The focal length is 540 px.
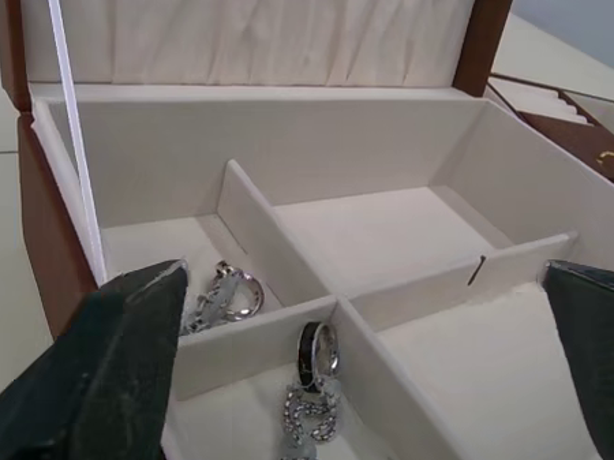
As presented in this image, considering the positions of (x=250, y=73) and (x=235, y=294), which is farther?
(x=250, y=73)

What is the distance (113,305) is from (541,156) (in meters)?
0.233

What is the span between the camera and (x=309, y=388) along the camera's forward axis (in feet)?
0.513

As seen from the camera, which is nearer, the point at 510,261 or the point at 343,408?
the point at 343,408

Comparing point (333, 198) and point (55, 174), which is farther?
point (333, 198)

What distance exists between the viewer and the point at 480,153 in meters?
0.284

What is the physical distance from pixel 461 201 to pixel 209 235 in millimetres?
147

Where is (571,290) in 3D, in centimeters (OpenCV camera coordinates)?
(4.5, 1.0, 9.1)

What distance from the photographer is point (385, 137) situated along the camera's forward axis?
25.7cm

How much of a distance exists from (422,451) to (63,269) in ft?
0.352

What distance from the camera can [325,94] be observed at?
233 mm

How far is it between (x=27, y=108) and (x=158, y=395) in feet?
0.398

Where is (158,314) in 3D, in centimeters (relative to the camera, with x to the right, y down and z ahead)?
(-2.4, 1.4, 8.7)

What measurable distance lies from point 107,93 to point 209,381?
106 mm

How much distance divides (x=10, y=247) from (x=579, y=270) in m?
0.183

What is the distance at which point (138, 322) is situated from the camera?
7.8 cm

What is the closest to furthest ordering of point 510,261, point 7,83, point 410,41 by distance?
point 7,83
point 510,261
point 410,41

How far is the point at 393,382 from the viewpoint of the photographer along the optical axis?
0.503 feet

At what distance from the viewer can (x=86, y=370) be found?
6.5 cm

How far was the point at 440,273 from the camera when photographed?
0.647 ft

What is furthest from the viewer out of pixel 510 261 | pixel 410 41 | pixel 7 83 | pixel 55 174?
pixel 410 41

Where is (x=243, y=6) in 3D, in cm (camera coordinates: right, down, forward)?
(-2.5, -8.6, 20.8)

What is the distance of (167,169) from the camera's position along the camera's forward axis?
0.664 feet
